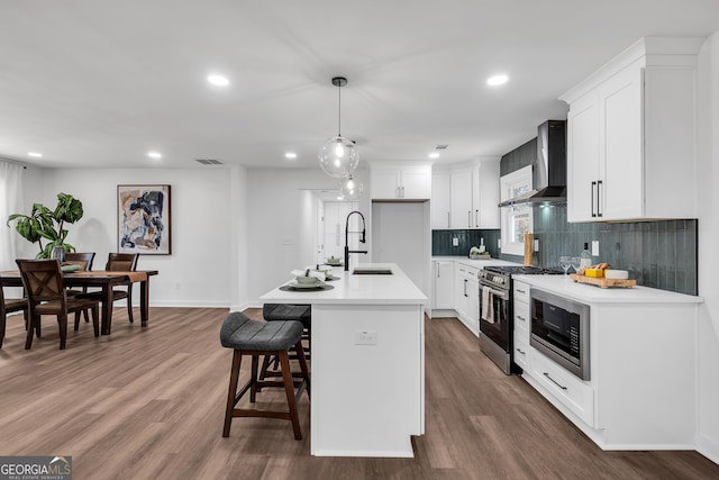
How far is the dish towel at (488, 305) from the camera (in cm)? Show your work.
Edge pixels: (487, 286), (488, 322)
True span ≈ 36.7 cm
Apparent span = √((488 - 487)² + (322 - 286)²) = 36 px
Focal length ≈ 380 px
Depth = focal length · true span / apparent span = 380 · 36.7 / 36 = 387.4 cm
